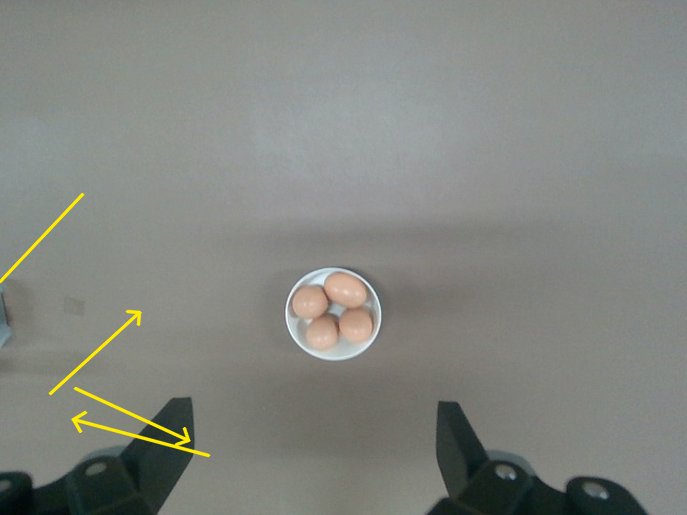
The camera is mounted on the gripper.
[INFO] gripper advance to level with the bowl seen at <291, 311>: 360 mm
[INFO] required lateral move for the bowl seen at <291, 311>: Left
